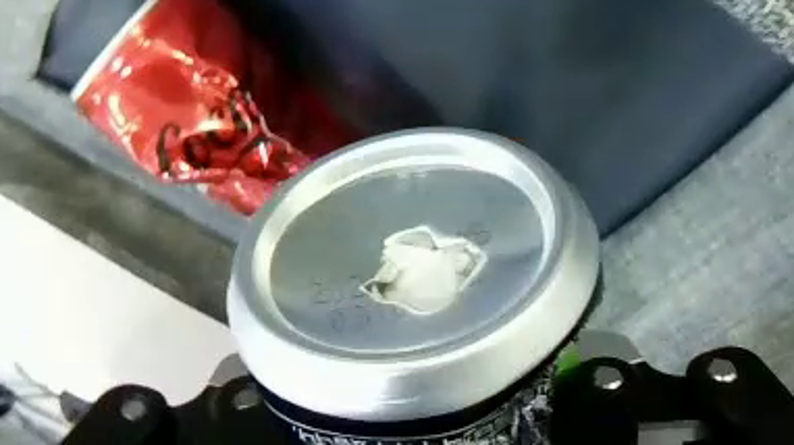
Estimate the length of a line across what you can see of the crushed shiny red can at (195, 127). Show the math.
True span ≈ 4.8 cm
Edge pixels: (152, 173), (269, 52)
Span in the image = √((269 - 152)² + (173 - 52)²) = 168 px
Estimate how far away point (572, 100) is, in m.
0.224
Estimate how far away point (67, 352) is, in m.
0.225
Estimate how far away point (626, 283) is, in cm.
25.2
